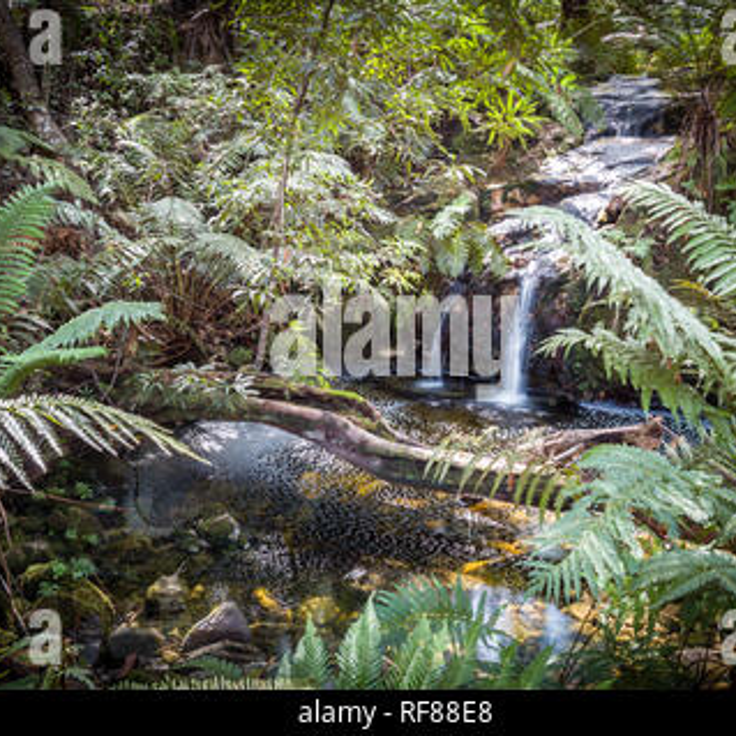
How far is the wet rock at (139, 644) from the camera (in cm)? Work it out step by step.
Edge pixels: (106, 641), (165, 643)
Real size ≈ 21.9 cm
Size in pixels = sqrt((165 - 106)^2 + (643 - 641)^2) = 59 px
Focal length ≈ 520 px
Depth = focal length * real size / size in pixels = 520 * 21.9 / 59 = 193.0 cm
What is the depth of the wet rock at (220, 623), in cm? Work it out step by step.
Edge pixels: (182, 640), (251, 629)
Real size ≈ 26.6 cm
Size in pixels = sqrt((251 - 182)^2 + (640 - 629)^2) = 70 px
Depth = focal length * real size / size in pixels = 520 * 26.6 / 70 = 197.6 cm
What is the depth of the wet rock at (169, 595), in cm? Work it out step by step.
Edge pixels: (166, 575), (166, 616)
Real size ≈ 17.3 cm
Size in pixels = 616 - 575 = 41 px
Depth = focal length * real size / size in pixels = 520 * 17.3 / 41 = 219.4 cm
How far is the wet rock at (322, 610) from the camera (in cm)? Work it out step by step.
Edge pixels: (299, 610), (340, 610)
Real size ≈ 17.5 cm
Size in pixels = 340 - 299 = 41 px
Depth = focal length * real size / size in pixels = 520 * 17.5 / 41 = 222.0 cm
